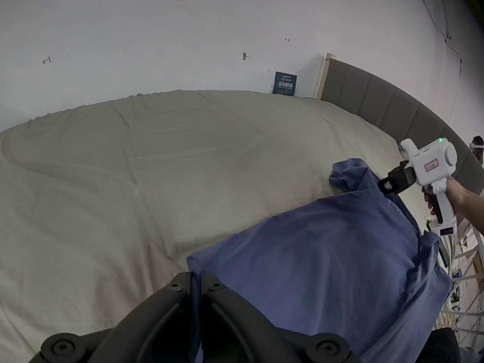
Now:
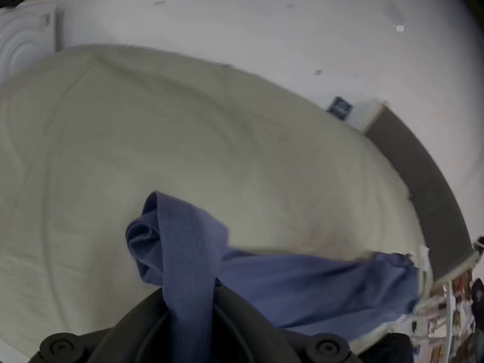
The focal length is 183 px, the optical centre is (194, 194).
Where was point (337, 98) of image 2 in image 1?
[278, 74]
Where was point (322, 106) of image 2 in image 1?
[265, 90]
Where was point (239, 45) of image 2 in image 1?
[146, 65]
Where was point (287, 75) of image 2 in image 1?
[212, 74]
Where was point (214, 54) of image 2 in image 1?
[124, 87]
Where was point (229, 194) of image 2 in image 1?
hidden
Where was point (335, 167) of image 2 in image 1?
[308, 174]
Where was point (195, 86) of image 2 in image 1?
[86, 153]
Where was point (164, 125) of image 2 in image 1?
[39, 257]
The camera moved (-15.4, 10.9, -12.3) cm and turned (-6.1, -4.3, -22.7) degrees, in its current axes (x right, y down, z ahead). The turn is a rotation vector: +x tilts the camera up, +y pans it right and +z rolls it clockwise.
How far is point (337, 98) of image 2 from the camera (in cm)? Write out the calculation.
Match in image 1: (278, 74)
Lens distortion: too large to triangulate
Estimated depth ≈ 87.1 cm
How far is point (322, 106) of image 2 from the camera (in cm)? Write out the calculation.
Match in image 1: (265, 90)
Lens distortion: too large to triangulate
Estimated depth ≈ 94.5 cm
